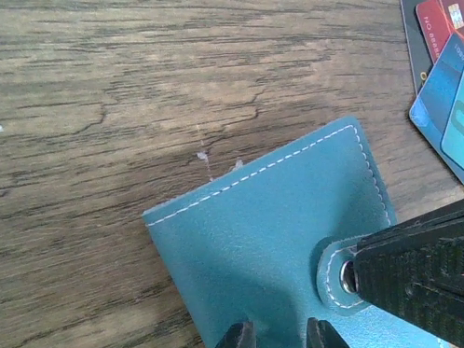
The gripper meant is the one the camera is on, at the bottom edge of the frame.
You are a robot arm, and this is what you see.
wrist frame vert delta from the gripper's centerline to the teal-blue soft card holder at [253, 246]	up 2.2 cm
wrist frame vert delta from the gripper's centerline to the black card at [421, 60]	up 6.4 cm
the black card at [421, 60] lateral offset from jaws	right 6.1 cm
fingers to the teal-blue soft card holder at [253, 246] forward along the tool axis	1.2 cm
